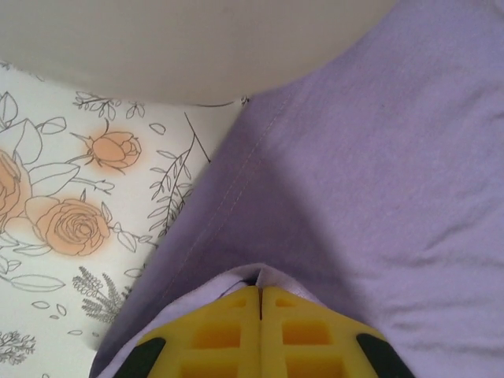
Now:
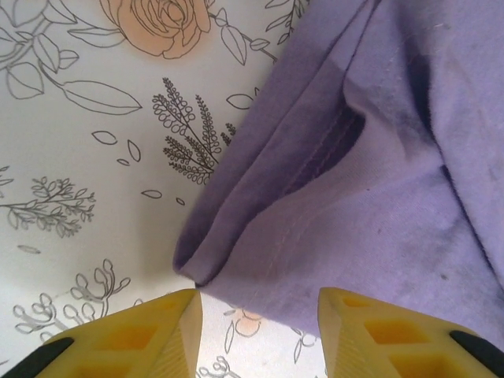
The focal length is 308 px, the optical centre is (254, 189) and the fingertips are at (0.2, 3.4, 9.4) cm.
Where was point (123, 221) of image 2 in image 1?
[55, 350]
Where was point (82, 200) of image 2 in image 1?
[26, 342]
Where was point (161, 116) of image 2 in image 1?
[79, 288]
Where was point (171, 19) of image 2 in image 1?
[82, 233]
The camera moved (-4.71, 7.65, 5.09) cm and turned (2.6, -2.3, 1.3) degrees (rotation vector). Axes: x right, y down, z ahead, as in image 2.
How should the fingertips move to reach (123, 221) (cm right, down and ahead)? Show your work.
Same point in image 1: (55, 350)
Lens distortion: small
Without the rotation = (55, 350) rotated by (-2.6, 2.3, -1.3) degrees = (71, 368)
Parallax in y = 368 - 221 = 147 px
Pixels from centre = 368 - 189 = 179 px
Depth = (focal length * move down - pixels from centre * move ahead) / parallax = (308 * 7.65 - 179 * 5.09) / 147 = (2356.2 - 911.11) / 147 = 1445.09 / 147 = 9.8 cm
Right of the camera = (x - centre x) * depth / focal length = (123 - 254) * 9.8 / 308 = -4.2 cm
Down from the camera = (y - centre y) * depth / focal length = (221 - 189) * 9.8 / 308 = 1.0 cm
From the fingertips = (right, down, depth) - fingertips = (-4.2, 1.0, 9.8) - (0.2, 3.4, 9.4) = (-4.4, -2.4, 0.4) cm
If I closed now, would that point be between the fingertips? no
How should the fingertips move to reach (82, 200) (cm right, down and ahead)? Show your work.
Same point in image 1: (26, 342)
Lens distortion: small
Without the rotation = (26, 342) rotated by (-2.6, 2.3, -1.3) degrees = (43, 360)
Parallax in y = 360 - 200 = 160 px
Pixels from centre = 360 - 189 = 171 px
Depth = (focal length * move down - pixels from centre * move ahead) / parallax = (308 * 7.65 - 171 * 5.09) / 160 = (2356.2 - 870.39) / 160 = 1485.81 / 160 = 9.3 cm
Right of the camera = (x - centre x) * depth / focal length = (82 - 254) * 9.3 / 308 = -5.2 cm
Down from the camera = (y - centre y) * depth / focal length = (200 - 189) * 9.3 / 308 = 0.3 cm
From the fingertips = (right, down, depth) - fingertips = (-5.2, 0.3, 9.3) - (0.2, 3.4, 9.4) = (-5.4, -3.1, -0.1) cm
If I closed now, would that point be between the fingertips? no
